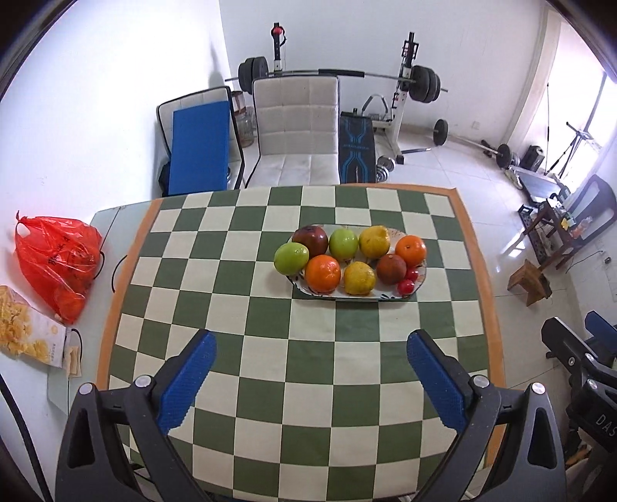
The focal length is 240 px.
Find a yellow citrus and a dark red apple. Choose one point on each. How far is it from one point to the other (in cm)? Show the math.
Yellow citrus: at (373, 241), depth ≈ 40.9 cm
Dark red apple: at (310, 239), depth ≈ 40.6 cm
Gap in the image plane ≈ 11.1 cm
Depth gap = 40.9 − 40.6 = 0.3 cm
Distance = √(gap in the image plane² + depth gap²) = √(11.1² + 0.3²) = 11.1 cm
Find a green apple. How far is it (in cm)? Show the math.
Position in the image: (343, 243)
Edge pixels: (343, 227), (343, 262)
Size in pixels = 262 − 227 = 35 px
Physical size ≈ 6.3 cm
Distance = focal length × physical size ÷ size in pixels = 240 × 6.3 ÷ 35 = 43.2 cm
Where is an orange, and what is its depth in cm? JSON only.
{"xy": [410, 250], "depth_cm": 40.2}
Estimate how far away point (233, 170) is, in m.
1.063
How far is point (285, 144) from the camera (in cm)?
106.2
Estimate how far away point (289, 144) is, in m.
1.064
